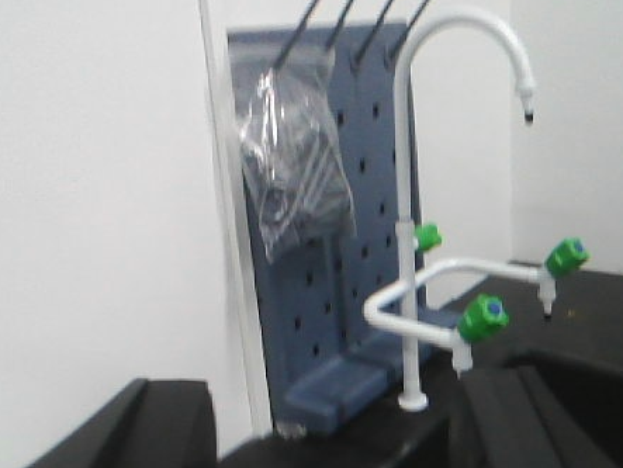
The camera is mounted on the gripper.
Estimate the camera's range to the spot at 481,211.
1.480 m

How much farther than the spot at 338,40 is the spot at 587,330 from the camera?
0.206 m

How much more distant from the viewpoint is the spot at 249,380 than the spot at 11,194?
0.275 m

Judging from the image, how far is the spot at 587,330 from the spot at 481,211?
0.367 m

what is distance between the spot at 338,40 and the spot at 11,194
0.516 m

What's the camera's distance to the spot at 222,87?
0.874 m

